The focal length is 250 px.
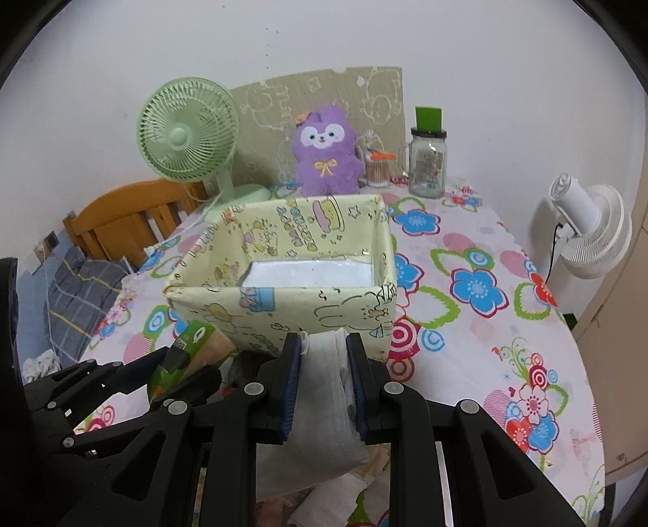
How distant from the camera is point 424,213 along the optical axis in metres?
0.42

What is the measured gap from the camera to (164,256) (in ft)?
1.42

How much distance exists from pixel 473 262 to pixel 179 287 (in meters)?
0.35

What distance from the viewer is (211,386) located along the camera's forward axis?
0.13 meters

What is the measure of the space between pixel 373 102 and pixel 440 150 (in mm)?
201

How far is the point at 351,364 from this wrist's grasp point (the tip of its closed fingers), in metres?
0.04

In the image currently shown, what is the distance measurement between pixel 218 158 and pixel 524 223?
33.06 inches

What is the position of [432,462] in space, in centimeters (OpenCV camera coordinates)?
(2.6, 4.4, 4.3)

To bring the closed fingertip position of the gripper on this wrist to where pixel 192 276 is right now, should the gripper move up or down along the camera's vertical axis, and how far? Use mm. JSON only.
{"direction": "up", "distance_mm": 38}

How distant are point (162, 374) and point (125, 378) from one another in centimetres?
2.8

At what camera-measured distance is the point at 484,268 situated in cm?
28.9

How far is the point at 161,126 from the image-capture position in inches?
12.55

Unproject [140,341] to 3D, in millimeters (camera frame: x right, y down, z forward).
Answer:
(-254, 89, 272)

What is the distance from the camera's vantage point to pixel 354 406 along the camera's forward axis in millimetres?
88

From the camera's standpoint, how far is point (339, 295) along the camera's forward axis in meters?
0.16

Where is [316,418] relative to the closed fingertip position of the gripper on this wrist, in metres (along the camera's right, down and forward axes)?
(-0.003, 0.022, -0.036)

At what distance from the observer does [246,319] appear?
18.9 cm

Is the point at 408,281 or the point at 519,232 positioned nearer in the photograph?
the point at 408,281

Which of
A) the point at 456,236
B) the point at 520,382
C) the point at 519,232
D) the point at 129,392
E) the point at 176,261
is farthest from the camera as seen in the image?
the point at 519,232

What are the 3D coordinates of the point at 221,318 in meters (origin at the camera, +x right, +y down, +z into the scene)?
(-0.084, 0.034, 0.193)

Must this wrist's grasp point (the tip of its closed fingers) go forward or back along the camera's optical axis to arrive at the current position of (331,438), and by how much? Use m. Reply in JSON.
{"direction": "back", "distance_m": 0.043}

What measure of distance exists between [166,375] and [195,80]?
17.41 inches

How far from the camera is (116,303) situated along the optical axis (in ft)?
1.11

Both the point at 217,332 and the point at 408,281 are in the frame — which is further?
the point at 408,281

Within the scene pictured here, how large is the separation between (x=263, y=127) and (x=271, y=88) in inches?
4.07

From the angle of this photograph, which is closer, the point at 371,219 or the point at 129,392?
the point at 129,392

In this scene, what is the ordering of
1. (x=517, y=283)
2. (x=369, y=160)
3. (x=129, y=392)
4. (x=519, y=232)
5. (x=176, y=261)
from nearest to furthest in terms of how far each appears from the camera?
1. (x=129, y=392)
2. (x=517, y=283)
3. (x=176, y=261)
4. (x=369, y=160)
5. (x=519, y=232)
